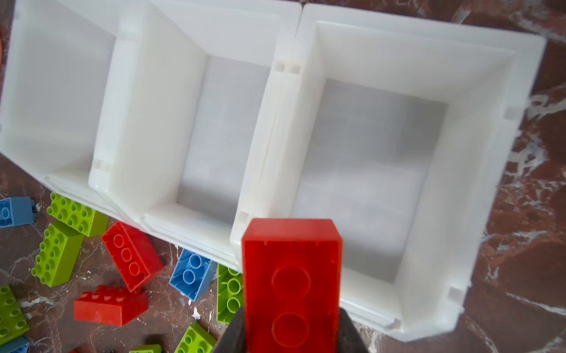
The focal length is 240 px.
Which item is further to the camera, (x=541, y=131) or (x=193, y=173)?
(x=193, y=173)

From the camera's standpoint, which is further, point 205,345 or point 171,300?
point 171,300

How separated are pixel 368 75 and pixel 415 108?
0.047 m

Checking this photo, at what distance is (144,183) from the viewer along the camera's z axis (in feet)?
0.680

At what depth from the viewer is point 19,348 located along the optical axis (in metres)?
0.311

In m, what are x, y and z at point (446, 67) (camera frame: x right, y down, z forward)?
(0.097, -0.060, 0.139)

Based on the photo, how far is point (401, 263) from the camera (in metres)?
0.189

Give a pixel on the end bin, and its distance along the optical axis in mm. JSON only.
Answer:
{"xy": [471, 189], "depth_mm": 117}

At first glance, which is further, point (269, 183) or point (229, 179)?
point (229, 179)

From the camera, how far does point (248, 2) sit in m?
0.148

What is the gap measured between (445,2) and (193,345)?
0.366 metres

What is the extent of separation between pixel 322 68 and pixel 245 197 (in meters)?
0.107

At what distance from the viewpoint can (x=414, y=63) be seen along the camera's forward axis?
0.145 meters

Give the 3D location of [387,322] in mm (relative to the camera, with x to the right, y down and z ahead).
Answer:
(72, 94, 160)

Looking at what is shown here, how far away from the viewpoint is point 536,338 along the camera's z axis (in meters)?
0.171

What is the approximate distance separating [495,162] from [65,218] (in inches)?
15.13

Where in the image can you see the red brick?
(290, 262)

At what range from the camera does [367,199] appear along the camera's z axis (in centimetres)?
20.0

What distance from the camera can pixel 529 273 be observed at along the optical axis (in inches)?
6.80
